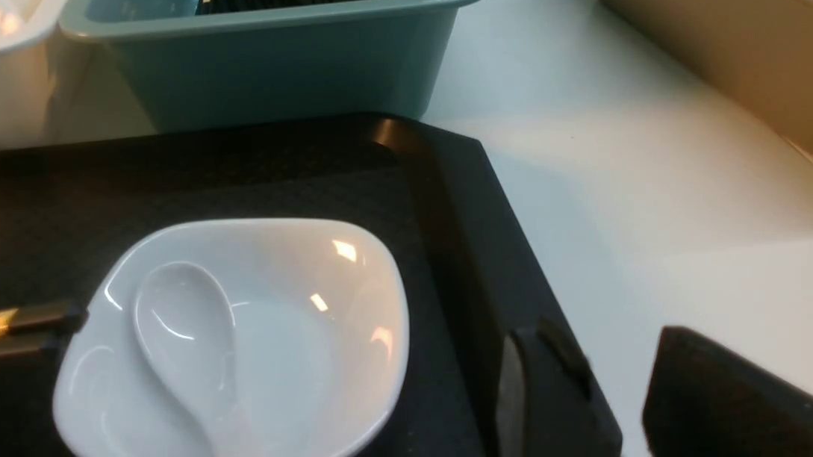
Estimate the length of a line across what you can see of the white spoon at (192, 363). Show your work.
Actual size ≈ 3.1 cm
Edge pixels: (154, 371), (234, 355)
Size in pixels = sqrt((234 - 154)^2 + (371 - 355)^2) = 82 px
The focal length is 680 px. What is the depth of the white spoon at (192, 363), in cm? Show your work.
Depth = focal length * actual size / size in pixels = 680 * 3.1 / 82 = 25.7 cm
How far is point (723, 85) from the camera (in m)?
0.421
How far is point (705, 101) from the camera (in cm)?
42.2
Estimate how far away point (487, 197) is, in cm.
30.9
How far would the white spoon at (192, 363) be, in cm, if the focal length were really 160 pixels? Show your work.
Depth = focal length * actual size / size in pixels = 160 * 3.1 / 82 = 6.0 cm
